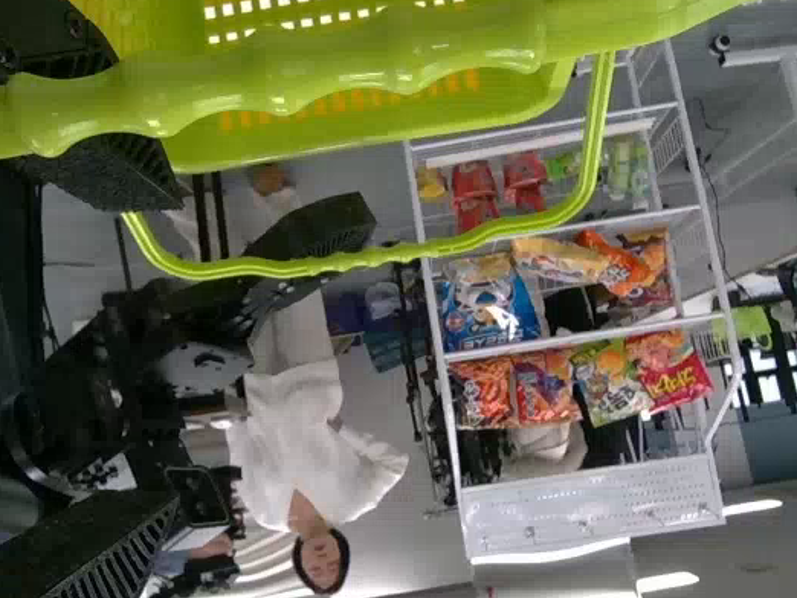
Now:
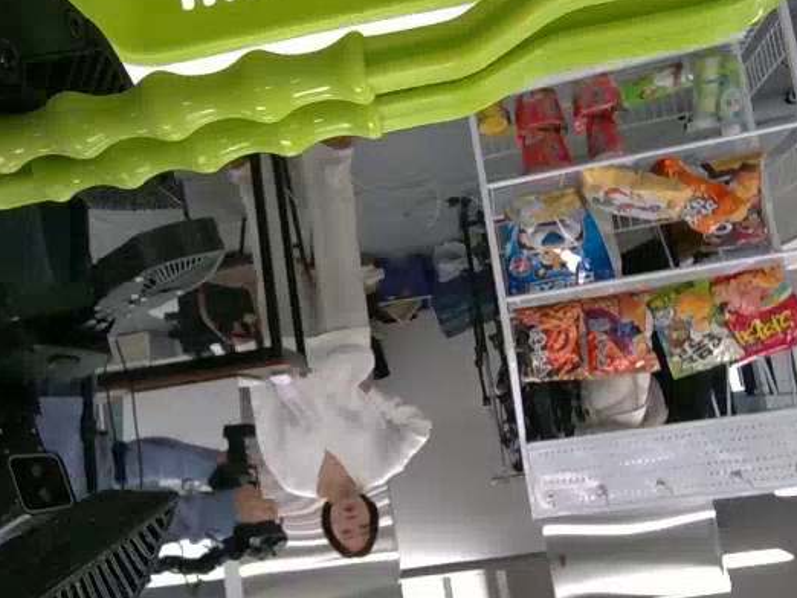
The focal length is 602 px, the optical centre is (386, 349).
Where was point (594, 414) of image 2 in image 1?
[519, 449]
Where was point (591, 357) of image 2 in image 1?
[520, 407]
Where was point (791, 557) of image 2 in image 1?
[697, 580]
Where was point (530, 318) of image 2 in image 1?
[464, 371]
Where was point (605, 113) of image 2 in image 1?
[532, 186]
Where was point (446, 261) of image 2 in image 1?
[378, 300]
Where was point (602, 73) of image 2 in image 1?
[530, 150]
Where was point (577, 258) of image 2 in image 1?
[508, 316]
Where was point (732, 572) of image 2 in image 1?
[645, 597]
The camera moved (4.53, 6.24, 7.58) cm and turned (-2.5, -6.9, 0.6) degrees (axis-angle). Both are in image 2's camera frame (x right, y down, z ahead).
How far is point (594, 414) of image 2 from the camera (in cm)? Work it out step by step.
Same point in image 1: (519, 449)
Lens distortion: small
Corrected for the turn = (519, 449) rotated by (2.5, 6.9, -0.6) degrees = (597, 423)
Disparity in y = 423 − 414 = 9 px, too small to triangulate
Depth by eye ≈ 317.8 cm
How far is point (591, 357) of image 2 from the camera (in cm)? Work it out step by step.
Same point in image 1: (520, 407)
Lens distortion: small
Corrected for the turn = (520, 407) rotated by (2.5, 6.9, -0.6) degrees = (598, 380)
Disparity in y = 380 − 357 = 23 px
Pixels from centre = 380 − 349 = 31 px
Depth = (focal length × move down − pixels from centre × move ahead) / disparity = (602 × 6.24 − 31 × 7.58) / 23 = (3756.48 − 234.98) / 23 = 3521.5 / 23 = 153.1 cm
